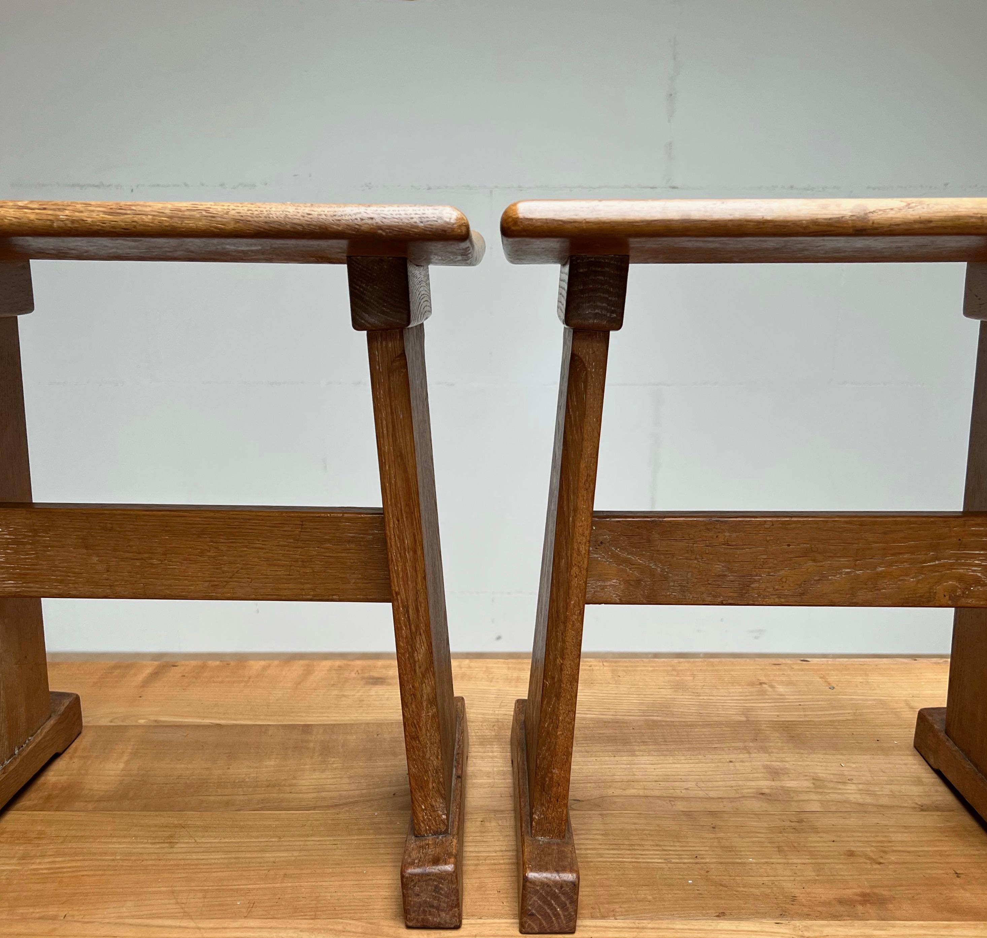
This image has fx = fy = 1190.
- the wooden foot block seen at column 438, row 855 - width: 36mm
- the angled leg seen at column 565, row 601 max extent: 417mm
